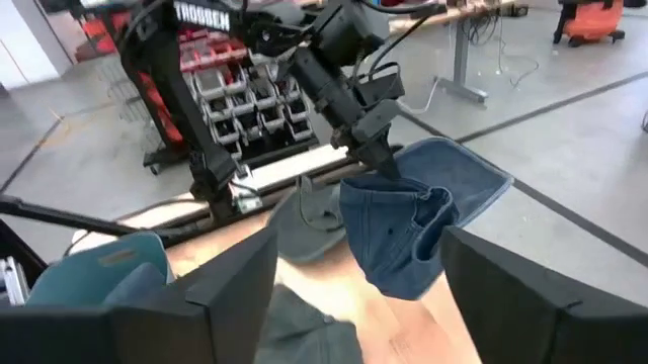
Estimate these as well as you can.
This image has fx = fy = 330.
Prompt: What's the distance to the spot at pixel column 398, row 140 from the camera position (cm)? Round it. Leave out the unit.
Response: 264

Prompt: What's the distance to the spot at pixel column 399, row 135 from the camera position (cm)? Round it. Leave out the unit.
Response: 268

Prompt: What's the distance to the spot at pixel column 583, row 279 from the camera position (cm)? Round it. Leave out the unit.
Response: 142

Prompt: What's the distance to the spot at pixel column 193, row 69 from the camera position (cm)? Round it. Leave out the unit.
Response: 214

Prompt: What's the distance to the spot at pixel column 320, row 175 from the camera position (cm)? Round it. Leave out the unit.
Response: 81

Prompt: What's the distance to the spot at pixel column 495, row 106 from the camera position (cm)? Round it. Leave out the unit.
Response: 283

